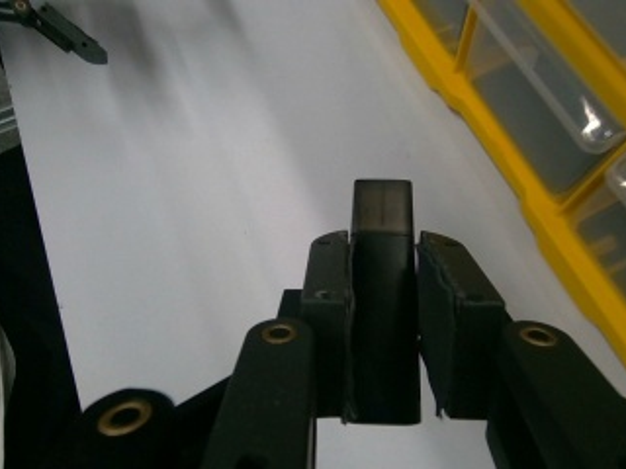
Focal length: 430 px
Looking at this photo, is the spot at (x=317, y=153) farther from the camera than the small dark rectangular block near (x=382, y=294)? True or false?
True
